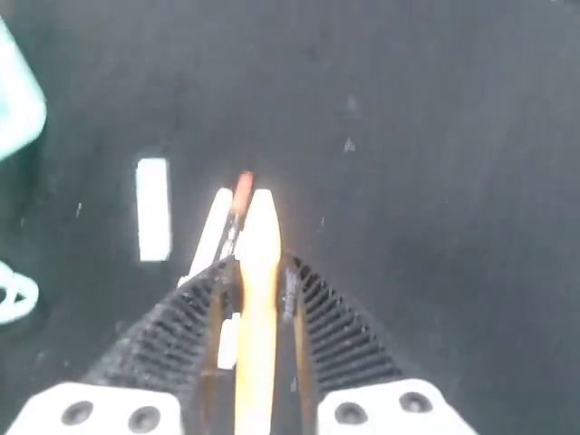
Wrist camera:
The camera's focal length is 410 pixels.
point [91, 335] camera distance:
25.8 cm.
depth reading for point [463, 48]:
30.9 cm.
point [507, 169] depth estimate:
30.6 cm.
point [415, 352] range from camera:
28.6 cm.
